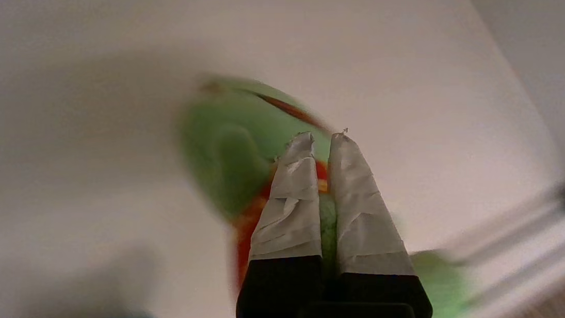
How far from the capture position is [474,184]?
1.625 ft

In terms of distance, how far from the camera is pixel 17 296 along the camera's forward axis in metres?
0.322

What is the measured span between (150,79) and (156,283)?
0.252 meters

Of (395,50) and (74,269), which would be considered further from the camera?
(395,50)

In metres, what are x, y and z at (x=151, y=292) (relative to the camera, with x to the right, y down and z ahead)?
(-0.136, 0.139, 0.347)

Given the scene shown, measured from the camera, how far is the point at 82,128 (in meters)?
0.393

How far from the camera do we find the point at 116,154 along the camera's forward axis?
0.391 m

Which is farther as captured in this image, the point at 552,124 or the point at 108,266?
the point at 552,124

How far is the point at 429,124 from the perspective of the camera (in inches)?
20.19

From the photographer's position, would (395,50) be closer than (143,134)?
No

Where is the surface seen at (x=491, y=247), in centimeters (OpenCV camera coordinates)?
(29.8, 12.5, 46.9)

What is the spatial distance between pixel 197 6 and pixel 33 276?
396 mm

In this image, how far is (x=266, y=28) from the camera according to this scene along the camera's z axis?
1.660 ft

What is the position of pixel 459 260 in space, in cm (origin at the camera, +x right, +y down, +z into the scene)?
(24.1, 13.8, 45.1)

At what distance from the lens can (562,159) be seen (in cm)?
50.9

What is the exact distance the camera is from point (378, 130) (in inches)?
19.18

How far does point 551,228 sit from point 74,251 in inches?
25.26

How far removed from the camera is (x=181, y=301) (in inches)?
13.81

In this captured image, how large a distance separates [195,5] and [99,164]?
269 millimetres

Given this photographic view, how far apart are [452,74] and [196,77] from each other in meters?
0.420

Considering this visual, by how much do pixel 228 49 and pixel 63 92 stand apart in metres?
0.214
